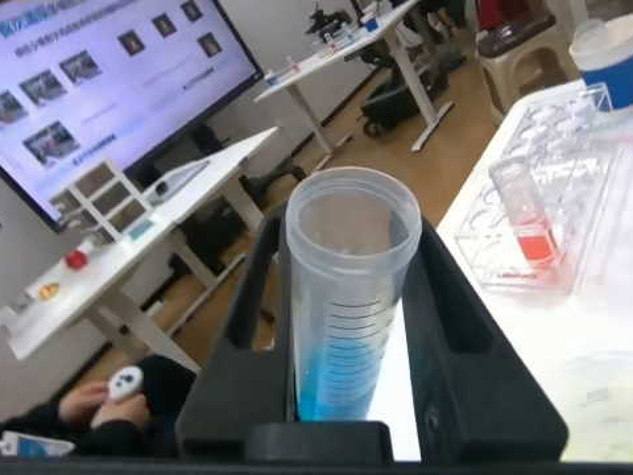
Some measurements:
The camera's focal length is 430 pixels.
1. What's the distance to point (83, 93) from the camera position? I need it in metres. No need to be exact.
2.53 metres.
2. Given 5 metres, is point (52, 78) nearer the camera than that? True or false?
True.
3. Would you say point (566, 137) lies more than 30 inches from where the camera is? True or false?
False.
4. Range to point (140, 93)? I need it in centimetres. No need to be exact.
274 centimetres.
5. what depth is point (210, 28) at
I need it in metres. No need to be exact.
3.06 metres.
